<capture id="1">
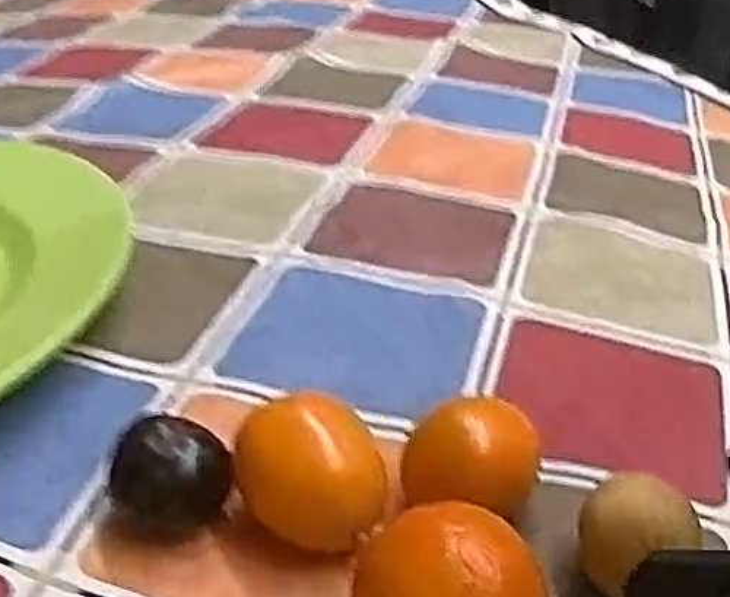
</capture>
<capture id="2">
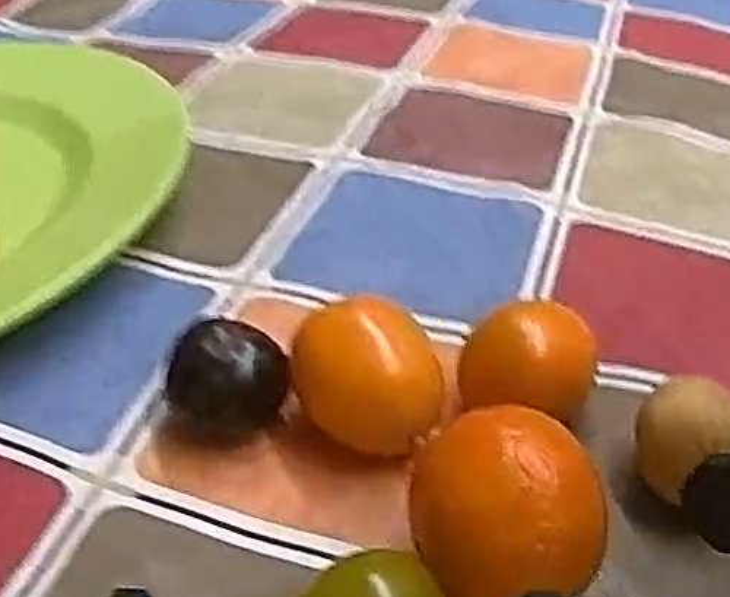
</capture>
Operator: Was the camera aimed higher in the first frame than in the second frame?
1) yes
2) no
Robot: 1
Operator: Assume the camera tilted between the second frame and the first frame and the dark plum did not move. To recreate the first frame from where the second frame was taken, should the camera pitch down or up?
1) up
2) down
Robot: 1
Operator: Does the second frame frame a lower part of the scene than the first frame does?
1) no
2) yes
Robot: 2
